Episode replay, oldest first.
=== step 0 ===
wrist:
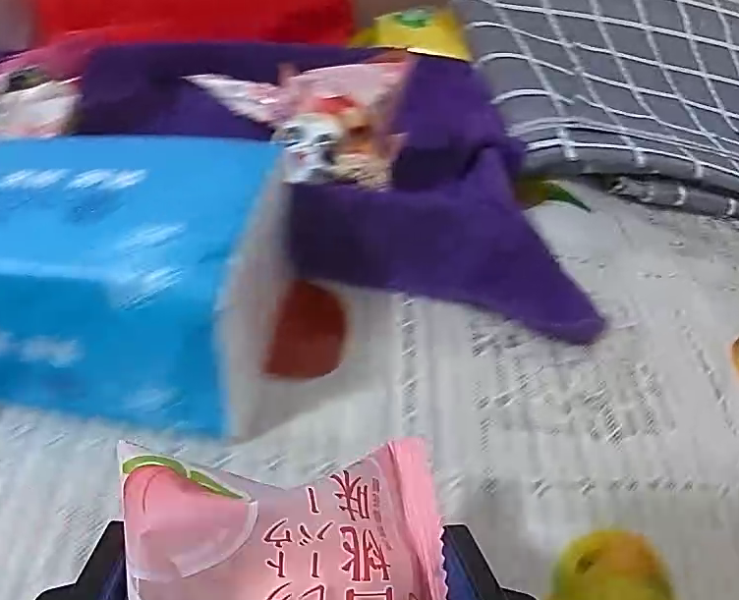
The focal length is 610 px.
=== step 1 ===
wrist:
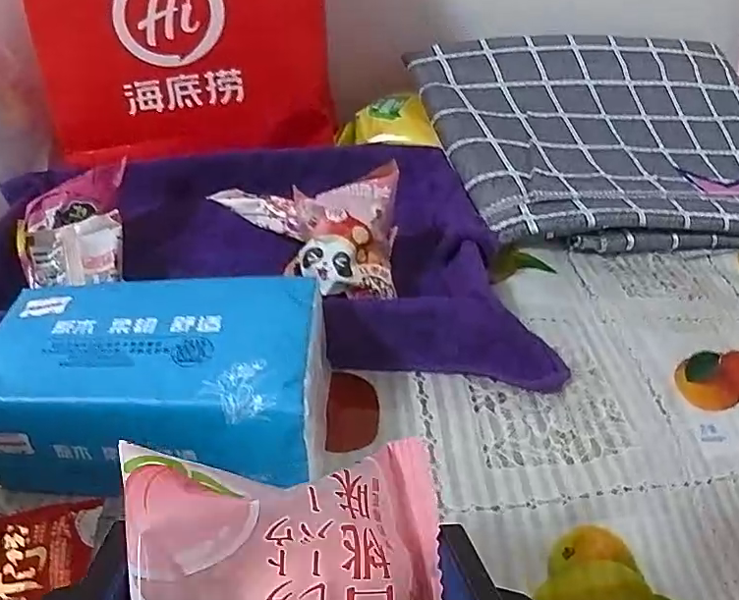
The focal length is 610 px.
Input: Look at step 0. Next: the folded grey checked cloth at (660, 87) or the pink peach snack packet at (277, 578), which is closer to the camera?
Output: Going with the pink peach snack packet.
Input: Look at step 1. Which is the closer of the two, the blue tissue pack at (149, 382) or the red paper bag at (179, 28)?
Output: Closer: the blue tissue pack
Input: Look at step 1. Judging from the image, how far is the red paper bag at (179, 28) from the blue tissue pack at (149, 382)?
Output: The distance is about 30.5 cm.
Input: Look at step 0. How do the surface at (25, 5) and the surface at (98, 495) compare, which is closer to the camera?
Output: Going with the surface at (98, 495).
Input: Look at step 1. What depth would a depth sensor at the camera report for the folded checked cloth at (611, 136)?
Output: Its depth is about 46.7 cm.
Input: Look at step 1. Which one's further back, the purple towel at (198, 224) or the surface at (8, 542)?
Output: The purple towel at (198, 224) sits farther back.
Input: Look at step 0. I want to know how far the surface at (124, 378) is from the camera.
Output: The depth is 15.9 cm.
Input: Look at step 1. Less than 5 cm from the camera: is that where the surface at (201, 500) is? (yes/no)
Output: No
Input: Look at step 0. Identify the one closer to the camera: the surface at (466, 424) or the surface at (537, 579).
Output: I'd say the surface at (537, 579).
